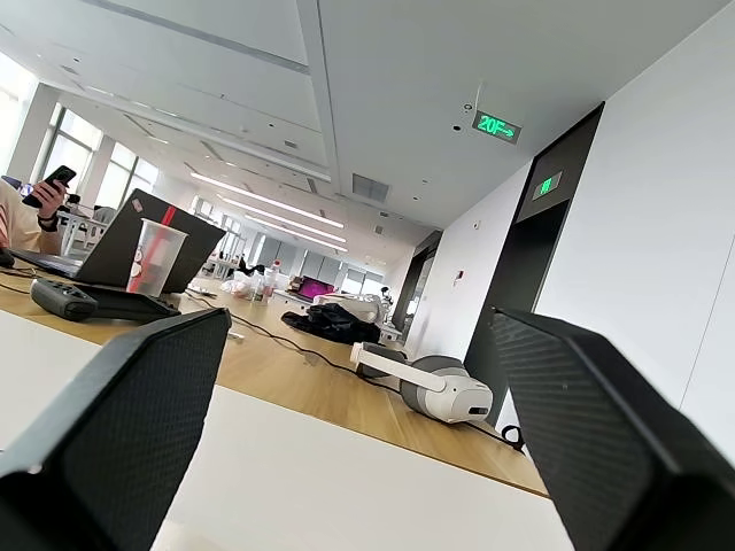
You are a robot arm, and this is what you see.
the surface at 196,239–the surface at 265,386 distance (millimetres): 555
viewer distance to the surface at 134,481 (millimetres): 62
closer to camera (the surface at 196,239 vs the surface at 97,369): surface at 97,369
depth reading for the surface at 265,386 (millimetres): 495
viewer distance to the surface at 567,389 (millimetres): 67
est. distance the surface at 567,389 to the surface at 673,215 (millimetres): 1582
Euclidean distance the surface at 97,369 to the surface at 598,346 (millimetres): 91
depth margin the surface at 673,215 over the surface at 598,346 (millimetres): 1150
